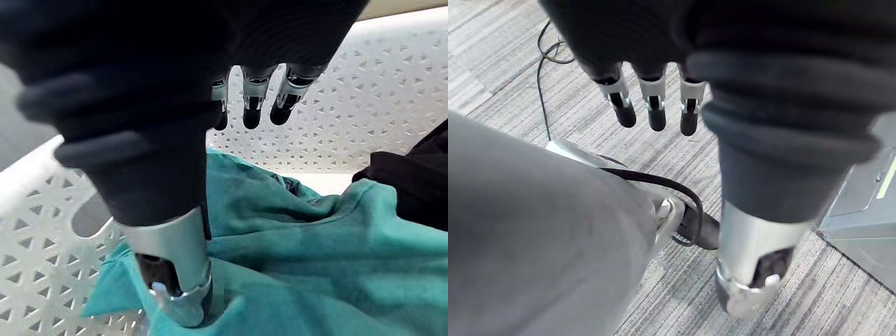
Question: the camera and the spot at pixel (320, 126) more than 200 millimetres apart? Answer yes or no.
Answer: Yes.

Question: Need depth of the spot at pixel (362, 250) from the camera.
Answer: 113 millimetres.

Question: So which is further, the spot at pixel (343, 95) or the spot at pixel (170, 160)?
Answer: The spot at pixel (343, 95).

